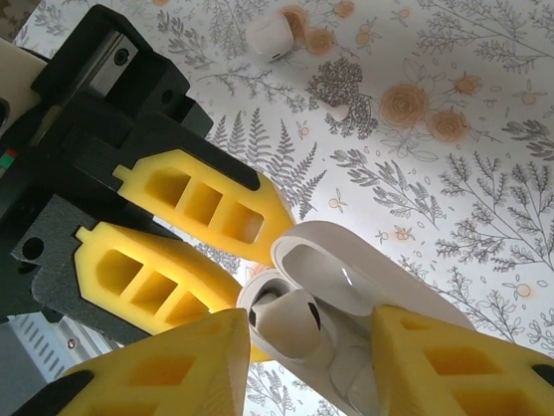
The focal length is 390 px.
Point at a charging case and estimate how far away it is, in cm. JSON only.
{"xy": [319, 257], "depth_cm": 9.9}
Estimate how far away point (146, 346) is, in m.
0.072
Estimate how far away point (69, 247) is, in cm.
10.3
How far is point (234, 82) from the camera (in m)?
0.400
